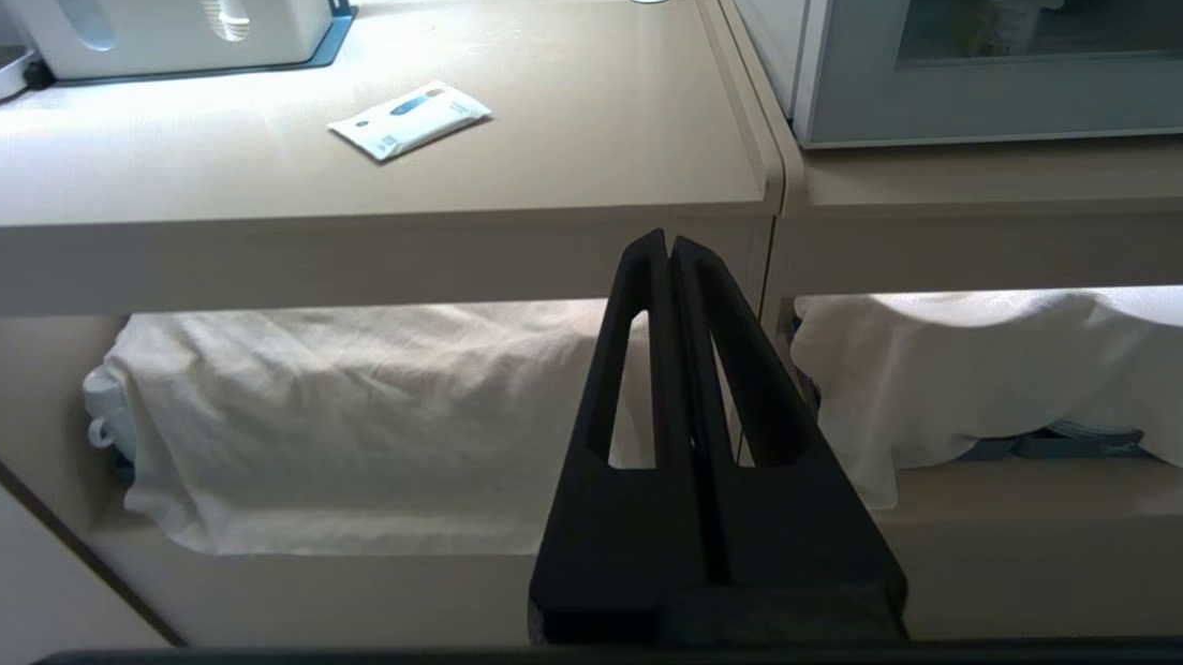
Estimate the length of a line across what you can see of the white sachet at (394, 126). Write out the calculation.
Actual size ≈ 12.1 cm
Endpoints: (353, 143), (470, 96)
Size in the image = √((470 − 353)² + (143 − 96)²) = 126 px
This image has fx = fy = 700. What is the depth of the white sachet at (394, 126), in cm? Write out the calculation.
Depth = focal length × actual size / size in the image = 700 × 12.1 / 126 = 67.2 cm
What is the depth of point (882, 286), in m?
0.608
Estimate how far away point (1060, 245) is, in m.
0.574
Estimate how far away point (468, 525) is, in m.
0.888
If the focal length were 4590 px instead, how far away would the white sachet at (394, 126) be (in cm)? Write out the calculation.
Depth = focal length × actual size / size in the image = 4590 × 12.1 / 126 = 440.8 cm
